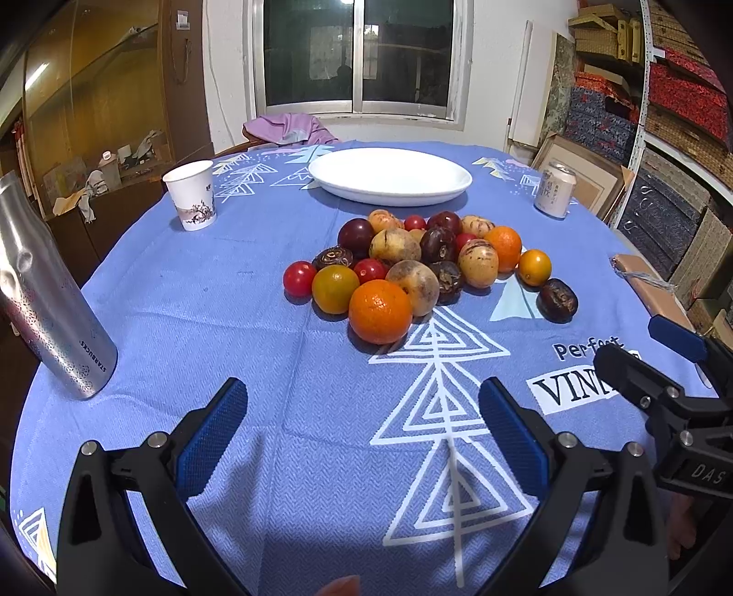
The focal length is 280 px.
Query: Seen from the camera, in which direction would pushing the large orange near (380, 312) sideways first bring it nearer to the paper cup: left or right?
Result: Left
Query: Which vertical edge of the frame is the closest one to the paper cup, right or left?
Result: Left
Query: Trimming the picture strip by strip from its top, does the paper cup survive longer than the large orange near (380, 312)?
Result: No
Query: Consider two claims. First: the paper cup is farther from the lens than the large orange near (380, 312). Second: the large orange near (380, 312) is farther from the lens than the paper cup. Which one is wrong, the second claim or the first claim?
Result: The second claim
